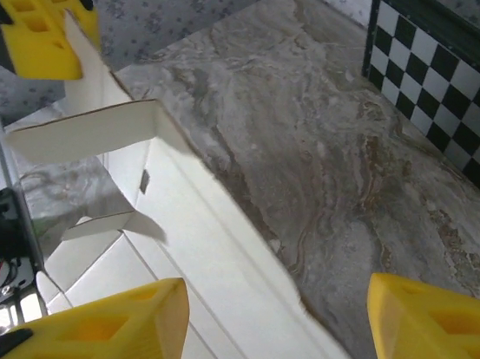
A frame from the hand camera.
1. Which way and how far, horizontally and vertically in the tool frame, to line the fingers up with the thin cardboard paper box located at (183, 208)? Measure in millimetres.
51 mm to the left and 32 mm down
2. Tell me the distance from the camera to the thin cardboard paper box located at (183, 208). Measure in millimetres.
189 mm
